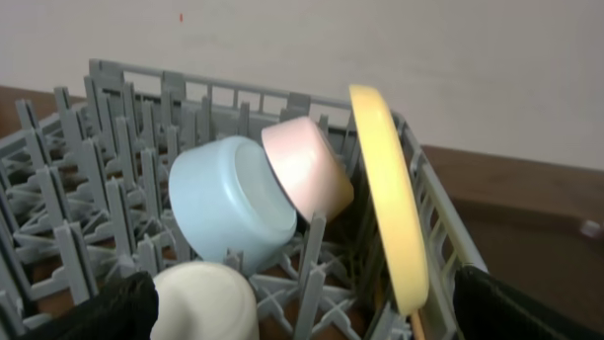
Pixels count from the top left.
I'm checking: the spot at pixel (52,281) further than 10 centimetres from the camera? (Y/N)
Y
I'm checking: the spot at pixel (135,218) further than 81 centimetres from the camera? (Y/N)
N
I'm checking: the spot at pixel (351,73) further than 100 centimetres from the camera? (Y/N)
N
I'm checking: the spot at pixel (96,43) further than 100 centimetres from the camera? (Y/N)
N
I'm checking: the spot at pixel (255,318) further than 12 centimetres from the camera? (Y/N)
Y
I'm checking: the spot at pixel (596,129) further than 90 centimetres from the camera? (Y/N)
N
